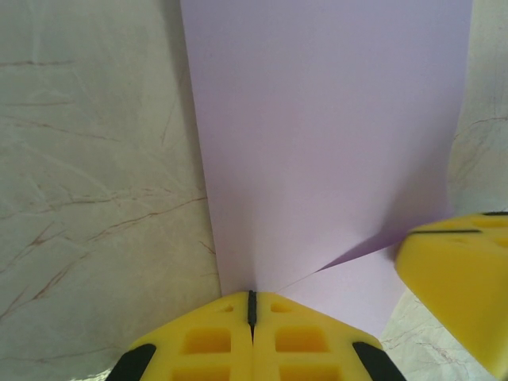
**Tell me how to nudge the arm so it's aiming right at the paper at (325, 135).**
2.1 cm right / 4.8 cm up

**Please report the distance between the lens and the paper at (325, 135).**
8.7 cm

